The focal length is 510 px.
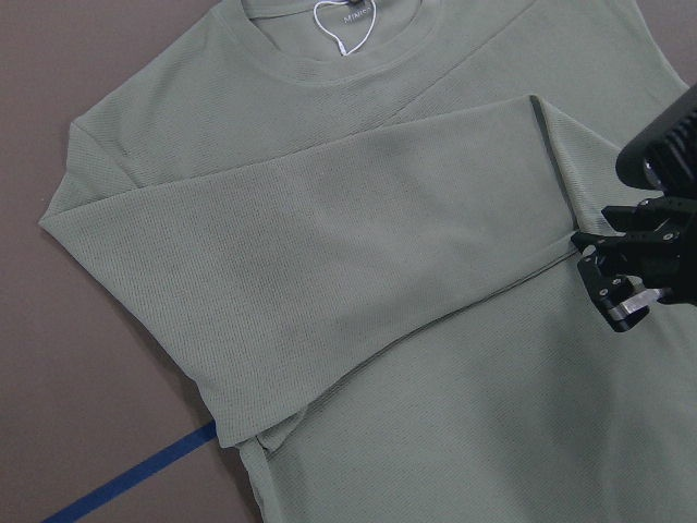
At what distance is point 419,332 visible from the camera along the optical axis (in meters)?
0.36

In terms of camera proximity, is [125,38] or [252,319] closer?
[252,319]

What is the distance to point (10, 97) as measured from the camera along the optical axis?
1.167 feet

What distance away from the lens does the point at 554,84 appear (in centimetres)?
43.7

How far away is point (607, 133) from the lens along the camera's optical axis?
0.43m

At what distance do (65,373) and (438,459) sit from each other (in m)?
0.25

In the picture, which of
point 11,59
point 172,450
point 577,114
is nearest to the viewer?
point 172,450

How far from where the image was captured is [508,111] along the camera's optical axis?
0.42 meters

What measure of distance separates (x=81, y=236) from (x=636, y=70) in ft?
1.58

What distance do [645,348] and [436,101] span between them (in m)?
0.25

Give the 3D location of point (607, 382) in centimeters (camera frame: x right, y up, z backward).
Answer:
(19.1, -8.8, -37.4)

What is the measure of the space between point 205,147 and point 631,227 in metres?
0.30

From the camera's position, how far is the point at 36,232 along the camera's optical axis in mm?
336

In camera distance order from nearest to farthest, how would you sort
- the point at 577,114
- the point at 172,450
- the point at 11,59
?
the point at 172,450 → the point at 11,59 → the point at 577,114

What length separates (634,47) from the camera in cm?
46.3

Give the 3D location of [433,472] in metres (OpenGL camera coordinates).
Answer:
(0.057, -0.139, -0.338)

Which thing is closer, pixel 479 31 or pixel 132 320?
pixel 132 320

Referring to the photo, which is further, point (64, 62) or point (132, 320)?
point (64, 62)

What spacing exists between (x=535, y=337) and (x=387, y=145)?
183 millimetres

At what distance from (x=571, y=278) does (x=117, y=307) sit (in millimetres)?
329

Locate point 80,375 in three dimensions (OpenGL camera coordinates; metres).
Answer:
(-0.169, -0.070, -0.319)

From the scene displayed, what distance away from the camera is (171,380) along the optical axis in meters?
0.33

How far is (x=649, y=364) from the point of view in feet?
1.26
